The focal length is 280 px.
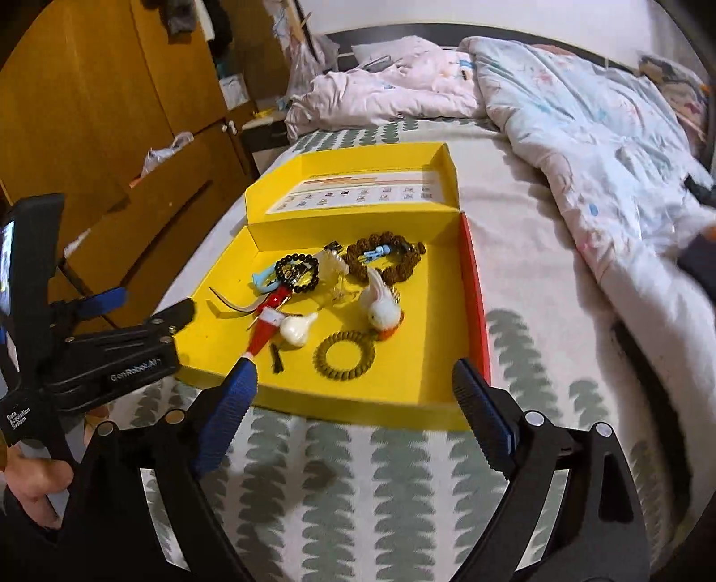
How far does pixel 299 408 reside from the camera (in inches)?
8.52

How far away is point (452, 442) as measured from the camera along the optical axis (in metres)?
0.19

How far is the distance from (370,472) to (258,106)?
6.725ft

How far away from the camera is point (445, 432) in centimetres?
19.5

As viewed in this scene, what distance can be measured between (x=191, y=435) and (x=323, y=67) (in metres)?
1.53

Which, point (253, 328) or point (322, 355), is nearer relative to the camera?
point (322, 355)

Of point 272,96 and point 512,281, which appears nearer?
point 512,281

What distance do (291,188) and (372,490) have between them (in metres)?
0.51

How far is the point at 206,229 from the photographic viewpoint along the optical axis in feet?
3.87

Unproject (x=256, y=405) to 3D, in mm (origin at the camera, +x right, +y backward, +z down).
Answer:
(-99, -251, 120)

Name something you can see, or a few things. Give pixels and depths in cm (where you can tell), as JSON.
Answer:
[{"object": "white garlic-shaped hair clip", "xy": [296, 331], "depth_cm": 26.4}, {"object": "olive spiral hair tie", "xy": [343, 354]}, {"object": "black bead bracelet", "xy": [296, 272]}, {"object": "bed sheet", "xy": [381, 493], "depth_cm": 17.8}, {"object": "open yellow box", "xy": [403, 372], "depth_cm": 23.9}, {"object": "rumpled white duvet", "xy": [604, 148]}]

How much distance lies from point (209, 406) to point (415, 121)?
0.89m

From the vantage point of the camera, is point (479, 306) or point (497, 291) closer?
point (479, 306)

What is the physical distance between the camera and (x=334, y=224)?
1.251 ft

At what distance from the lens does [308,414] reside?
0.736ft

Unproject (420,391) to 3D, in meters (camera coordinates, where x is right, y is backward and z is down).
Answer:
(0.058, -0.222, 0.089)

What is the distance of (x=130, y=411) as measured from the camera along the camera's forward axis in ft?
0.84

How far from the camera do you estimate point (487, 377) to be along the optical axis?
0.17m
